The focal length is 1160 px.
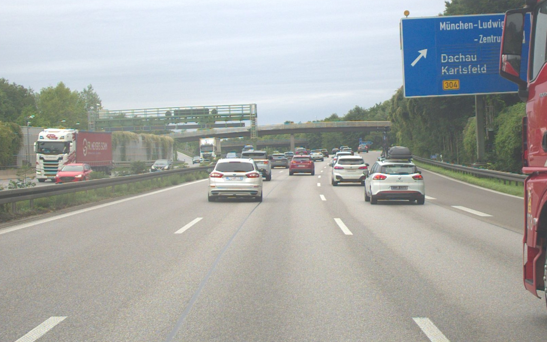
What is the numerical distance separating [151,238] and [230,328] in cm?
1165

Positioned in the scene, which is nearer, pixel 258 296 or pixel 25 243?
pixel 258 296

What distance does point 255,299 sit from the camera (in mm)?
12602

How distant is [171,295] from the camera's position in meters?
12.9

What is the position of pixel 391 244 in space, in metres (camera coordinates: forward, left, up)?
(20.46, -2.08, -1.29)

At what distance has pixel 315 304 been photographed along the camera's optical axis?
40.1ft

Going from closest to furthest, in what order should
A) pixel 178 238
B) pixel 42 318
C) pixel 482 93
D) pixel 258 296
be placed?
1. pixel 42 318
2. pixel 258 296
3. pixel 178 238
4. pixel 482 93

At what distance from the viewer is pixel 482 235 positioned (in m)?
23.4

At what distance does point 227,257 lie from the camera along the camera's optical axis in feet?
58.6

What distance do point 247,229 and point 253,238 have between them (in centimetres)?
261

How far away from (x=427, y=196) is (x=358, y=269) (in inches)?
776

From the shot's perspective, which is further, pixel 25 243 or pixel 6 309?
pixel 25 243

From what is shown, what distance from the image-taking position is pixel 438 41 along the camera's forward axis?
72748 mm

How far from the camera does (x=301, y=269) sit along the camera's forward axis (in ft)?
52.4

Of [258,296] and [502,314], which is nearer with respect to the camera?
[502,314]

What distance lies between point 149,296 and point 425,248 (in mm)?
8044

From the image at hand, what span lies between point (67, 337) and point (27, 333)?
47cm

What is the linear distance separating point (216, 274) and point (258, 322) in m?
4.53

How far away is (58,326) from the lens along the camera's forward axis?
10.5 metres

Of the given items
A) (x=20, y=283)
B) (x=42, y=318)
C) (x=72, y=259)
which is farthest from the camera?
(x=72, y=259)

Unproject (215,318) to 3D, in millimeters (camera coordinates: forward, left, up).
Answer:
(11108, 559, -1400)

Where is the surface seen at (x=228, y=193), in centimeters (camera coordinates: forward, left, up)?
(3714, 145, -72)

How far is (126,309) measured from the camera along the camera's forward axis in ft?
38.4
